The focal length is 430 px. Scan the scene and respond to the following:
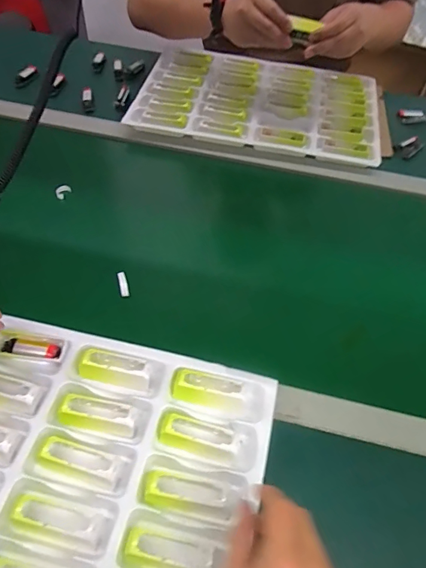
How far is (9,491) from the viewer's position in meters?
0.396

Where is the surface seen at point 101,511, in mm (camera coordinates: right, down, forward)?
(-105, 214, 403)

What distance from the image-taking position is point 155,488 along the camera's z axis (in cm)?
40.2

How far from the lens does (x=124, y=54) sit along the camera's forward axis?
945 mm

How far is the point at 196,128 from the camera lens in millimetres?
767

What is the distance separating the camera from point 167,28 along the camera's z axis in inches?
35.32

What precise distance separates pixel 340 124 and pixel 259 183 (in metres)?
0.196

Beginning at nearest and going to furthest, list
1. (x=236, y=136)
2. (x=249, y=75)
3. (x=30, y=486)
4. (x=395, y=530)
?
(x=30, y=486), (x=395, y=530), (x=236, y=136), (x=249, y=75)

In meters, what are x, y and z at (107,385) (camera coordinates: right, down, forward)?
(-0.118, 0.113, 0.481)

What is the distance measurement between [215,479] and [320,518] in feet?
0.488

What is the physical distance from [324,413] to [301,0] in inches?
31.84

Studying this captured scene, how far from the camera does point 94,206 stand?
2.287ft

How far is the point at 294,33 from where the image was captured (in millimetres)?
709

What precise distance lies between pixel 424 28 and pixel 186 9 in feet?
4.802

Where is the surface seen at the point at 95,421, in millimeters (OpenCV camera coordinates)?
(-120, 141, 439)

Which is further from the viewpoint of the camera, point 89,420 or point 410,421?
point 410,421

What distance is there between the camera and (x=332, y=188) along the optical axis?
29.05 inches

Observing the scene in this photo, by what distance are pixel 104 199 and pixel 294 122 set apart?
1.223ft

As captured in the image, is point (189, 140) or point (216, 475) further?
point (189, 140)

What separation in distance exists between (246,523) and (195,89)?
0.758 meters

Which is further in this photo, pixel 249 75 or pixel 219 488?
pixel 249 75

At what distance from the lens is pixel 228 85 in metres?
0.859

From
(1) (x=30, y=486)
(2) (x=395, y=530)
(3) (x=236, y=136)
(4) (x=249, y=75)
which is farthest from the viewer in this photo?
(4) (x=249, y=75)
